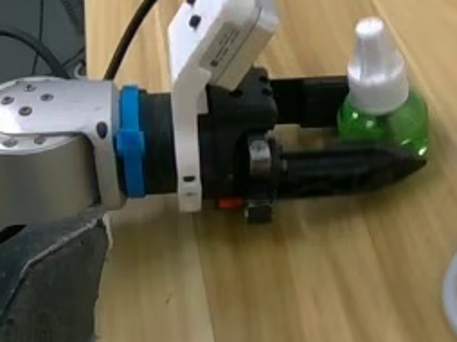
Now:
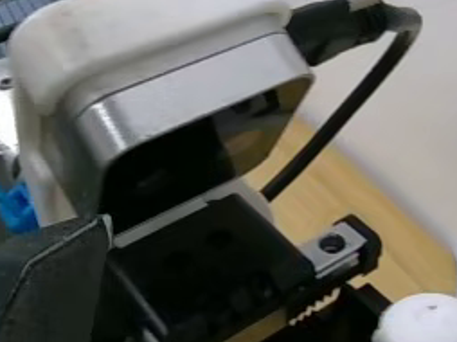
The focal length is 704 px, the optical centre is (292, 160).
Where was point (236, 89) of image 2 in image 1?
moved
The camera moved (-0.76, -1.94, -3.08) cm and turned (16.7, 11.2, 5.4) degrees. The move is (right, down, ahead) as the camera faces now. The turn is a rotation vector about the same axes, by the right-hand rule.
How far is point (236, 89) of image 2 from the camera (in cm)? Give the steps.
Same point in image 1: it moved, so can't triangulate
Depth by eye ≈ 11.4 cm
